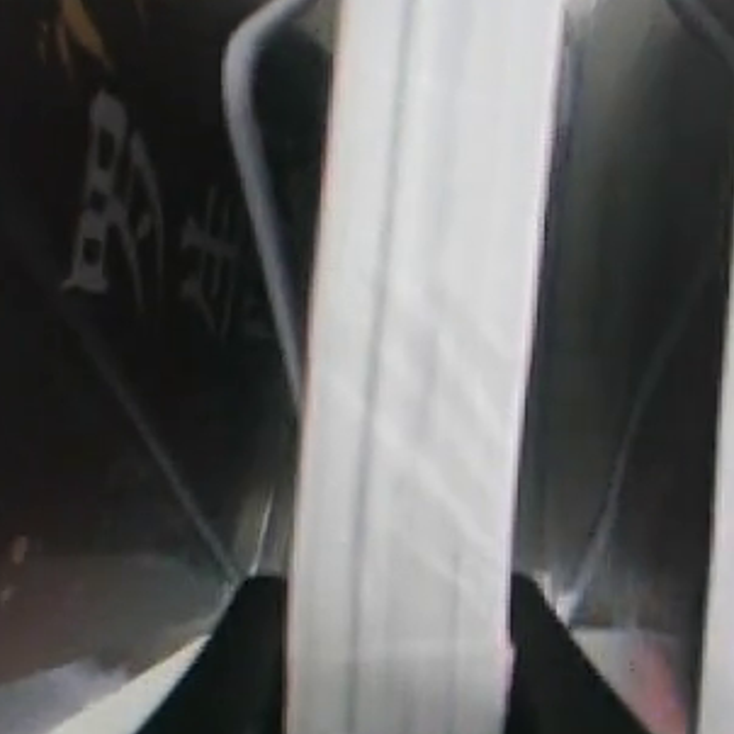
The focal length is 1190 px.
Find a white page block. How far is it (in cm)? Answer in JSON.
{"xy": [421, 297], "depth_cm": 8.8}
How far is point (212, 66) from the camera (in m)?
0.187
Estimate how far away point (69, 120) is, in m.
0.141
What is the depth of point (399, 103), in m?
0.088
